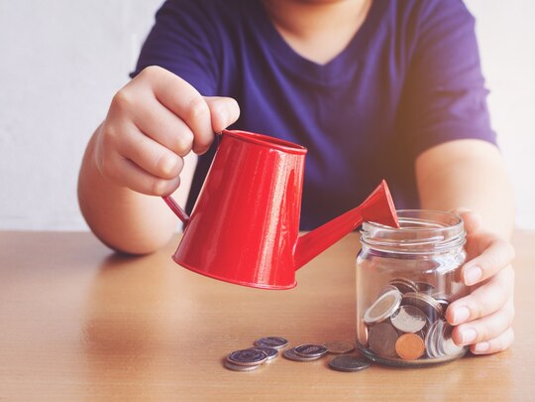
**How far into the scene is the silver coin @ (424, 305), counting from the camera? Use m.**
0.574 m.

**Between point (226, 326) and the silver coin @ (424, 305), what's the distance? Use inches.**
The distance is about 5.5 in.

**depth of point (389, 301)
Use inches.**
22.9 in from the camera.

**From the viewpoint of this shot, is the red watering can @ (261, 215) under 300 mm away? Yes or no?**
No.

